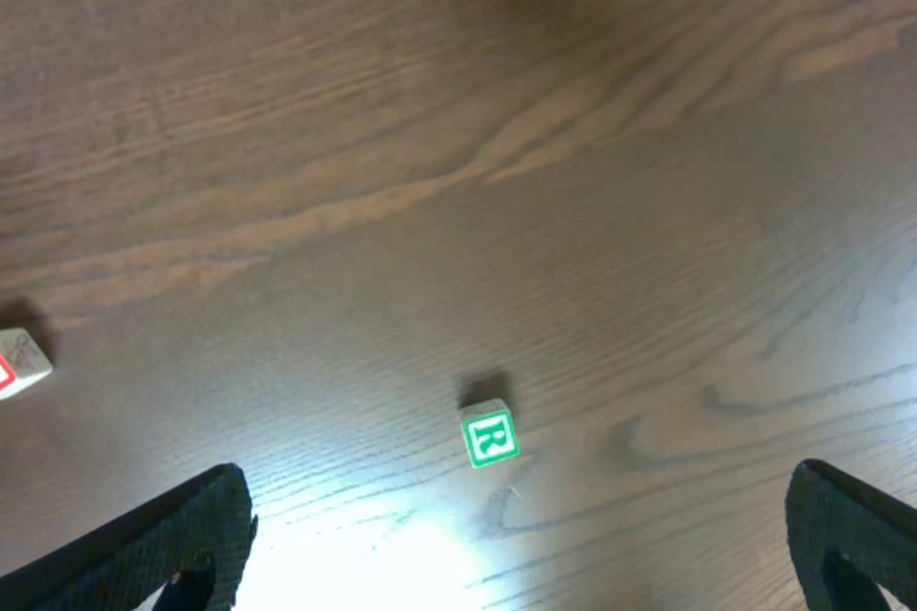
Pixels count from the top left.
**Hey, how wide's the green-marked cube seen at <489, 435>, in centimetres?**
Approximately 2.9 centimetres

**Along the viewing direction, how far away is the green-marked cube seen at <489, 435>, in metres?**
Approximately 0.331 metres

